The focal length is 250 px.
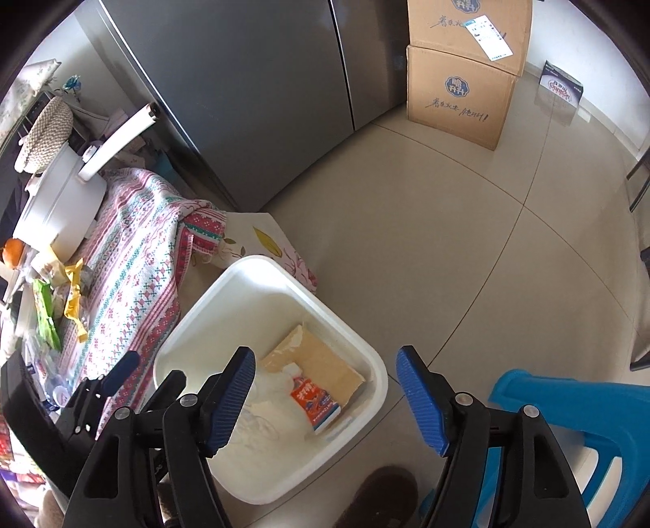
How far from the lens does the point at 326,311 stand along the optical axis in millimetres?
239

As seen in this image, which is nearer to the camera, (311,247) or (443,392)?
(443,392)

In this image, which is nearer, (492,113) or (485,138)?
(492,113)

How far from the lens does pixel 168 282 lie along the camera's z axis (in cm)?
23.5

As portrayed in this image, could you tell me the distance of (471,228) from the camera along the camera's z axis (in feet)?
1.72

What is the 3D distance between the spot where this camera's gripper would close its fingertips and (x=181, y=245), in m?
0.21

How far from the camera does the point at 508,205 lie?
0.53 meters

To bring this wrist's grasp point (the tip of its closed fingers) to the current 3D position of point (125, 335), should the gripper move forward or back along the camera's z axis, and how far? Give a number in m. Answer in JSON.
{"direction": "forward", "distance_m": 0.086}

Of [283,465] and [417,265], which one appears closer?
[283,465]

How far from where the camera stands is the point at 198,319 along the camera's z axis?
0.906ft

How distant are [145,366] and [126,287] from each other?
101 millimetres

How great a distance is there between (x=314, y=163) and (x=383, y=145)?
0.22 metres

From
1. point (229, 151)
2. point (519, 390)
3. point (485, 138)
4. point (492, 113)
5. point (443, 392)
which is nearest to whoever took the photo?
point (443, 392)

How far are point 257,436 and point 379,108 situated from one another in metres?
0.90

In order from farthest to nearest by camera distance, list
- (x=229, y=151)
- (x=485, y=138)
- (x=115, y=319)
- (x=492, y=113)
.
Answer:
(x=485, y=138), (x=492, y=113), (x=229, y=151), (x=115, y=319)

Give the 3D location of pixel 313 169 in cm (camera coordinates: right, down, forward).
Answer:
(-3.9, -33.3, 66.3)

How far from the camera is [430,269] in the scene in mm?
508

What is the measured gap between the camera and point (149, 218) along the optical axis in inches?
10.84

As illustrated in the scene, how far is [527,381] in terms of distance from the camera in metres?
0.32

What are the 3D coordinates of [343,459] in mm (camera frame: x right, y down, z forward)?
(32, 341, 405)

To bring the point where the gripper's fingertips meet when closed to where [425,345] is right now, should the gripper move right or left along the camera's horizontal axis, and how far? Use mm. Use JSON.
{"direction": "right", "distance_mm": 192}

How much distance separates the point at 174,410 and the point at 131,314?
0.23 m

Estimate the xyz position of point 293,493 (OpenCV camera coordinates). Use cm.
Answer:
(-6.9, 43.6, 38.7)

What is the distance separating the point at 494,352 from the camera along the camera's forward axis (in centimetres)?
42.0

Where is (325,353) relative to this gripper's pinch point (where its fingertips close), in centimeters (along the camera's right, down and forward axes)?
(-0.4, 8.8, 31.9)

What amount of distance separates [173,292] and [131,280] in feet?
0.21

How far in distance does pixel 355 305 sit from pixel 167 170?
2.430 feet
